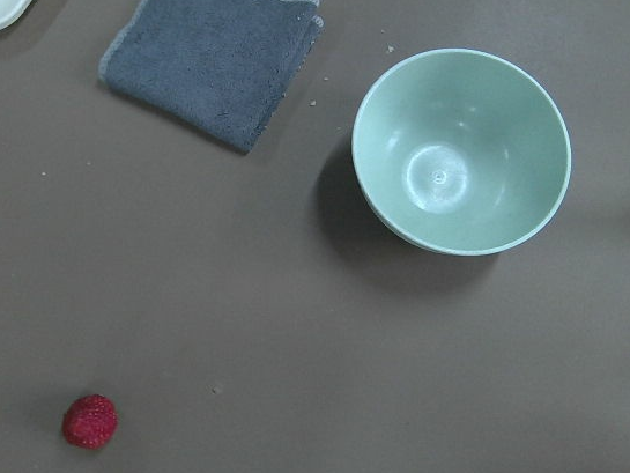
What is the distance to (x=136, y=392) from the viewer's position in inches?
13.56

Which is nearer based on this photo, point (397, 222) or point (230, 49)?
point (397, 222)

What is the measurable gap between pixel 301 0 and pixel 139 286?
23.7 cm

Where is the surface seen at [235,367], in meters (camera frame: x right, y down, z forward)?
(-0.053, 0.086, 0.350)

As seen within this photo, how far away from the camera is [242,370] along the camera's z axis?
1.148ft

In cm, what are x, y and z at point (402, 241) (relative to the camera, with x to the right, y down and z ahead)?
(6.1, 0.3, 37.4)

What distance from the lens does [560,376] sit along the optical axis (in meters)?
0.36

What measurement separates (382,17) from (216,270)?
0.753 feet

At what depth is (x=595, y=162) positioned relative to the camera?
1.284ft

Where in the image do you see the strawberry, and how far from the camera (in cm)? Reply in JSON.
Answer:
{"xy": [91, 421], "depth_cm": 31.3}

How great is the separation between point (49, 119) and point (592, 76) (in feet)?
1.32

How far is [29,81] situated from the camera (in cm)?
39.1

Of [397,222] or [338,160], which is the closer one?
[397,222]

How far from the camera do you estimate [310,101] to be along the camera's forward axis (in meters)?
0.40

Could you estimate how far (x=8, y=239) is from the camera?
364mm

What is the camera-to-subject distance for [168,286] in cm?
36.1

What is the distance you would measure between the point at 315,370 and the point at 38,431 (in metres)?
0.18

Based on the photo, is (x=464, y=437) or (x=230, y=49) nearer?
(x=464, y=437)
